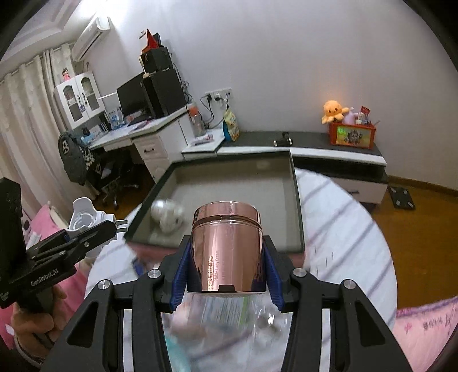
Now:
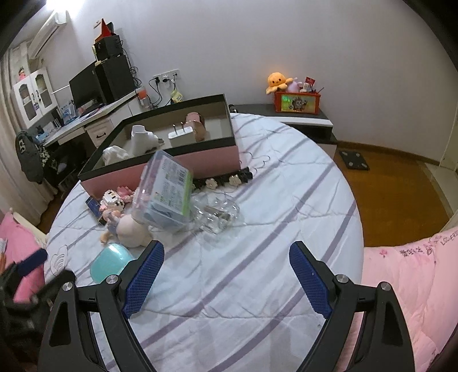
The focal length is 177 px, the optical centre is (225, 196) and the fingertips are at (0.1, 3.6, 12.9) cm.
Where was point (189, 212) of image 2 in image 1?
[245, 320]
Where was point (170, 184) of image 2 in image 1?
[229, 300]
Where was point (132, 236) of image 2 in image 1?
[185, 330]
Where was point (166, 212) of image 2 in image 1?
[223, 326]
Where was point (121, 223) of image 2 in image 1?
[174, 320]
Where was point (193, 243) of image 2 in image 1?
[243, 345]
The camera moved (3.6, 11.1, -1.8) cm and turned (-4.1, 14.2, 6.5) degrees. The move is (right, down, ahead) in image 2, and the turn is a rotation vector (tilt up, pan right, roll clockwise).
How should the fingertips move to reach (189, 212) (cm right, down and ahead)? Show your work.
In image 1: (245, 320)
Lens distortion: too large to triangulate
Estimated depth ≈ 19.3 cm
Right of the camera = (x − centre x) × depth ÷ focal length = (189 − 225) × 19.3 ÷ 177 = -3.9 cm
Down from the camera = (y − centre y) × depth ÷ focal length = (212 − 196) × 19.3 ÷ 177 = 1.7 cm
Offset = (right, down, depth) − fingertips = (-3.9, 1.7, 19.3) − (0.1, 3.6, 12.9) = (-4.0, -1.9, 6.4) cm
Between the fingers? no
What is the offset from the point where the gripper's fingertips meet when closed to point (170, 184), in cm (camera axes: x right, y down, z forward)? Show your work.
In image 1: (229, 300)
Lens distortion: too large to triangulate
Estimated depth ≈ 19.1 cm
Right of the camera ≈ -6.2 cm
Down from the camera ≈ -1.3 cm
Offset = (right, down, depth) − fingertips = (-6.2, -1.3, 19.1) − (0.1, 3.6, 12.9) = (-6.3, -4.9, 6.2) cm
Between the fingers? no
